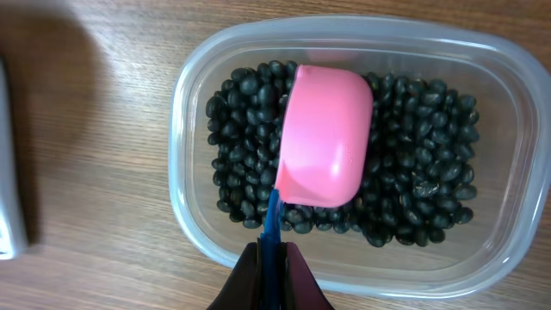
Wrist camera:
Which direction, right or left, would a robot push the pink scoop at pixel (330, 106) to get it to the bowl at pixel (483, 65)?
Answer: Right
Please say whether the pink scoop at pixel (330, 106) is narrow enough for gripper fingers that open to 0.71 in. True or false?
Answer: False
